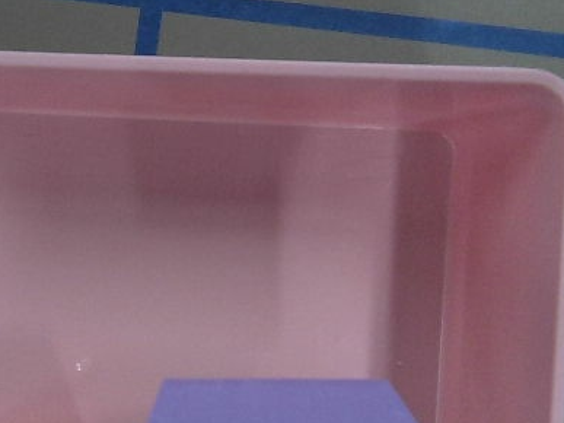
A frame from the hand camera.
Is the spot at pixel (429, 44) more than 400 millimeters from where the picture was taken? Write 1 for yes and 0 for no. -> 0
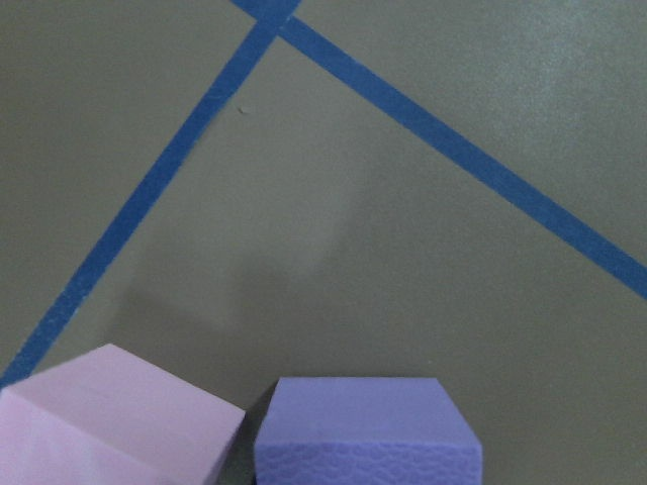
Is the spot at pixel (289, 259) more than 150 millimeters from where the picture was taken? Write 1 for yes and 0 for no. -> 1
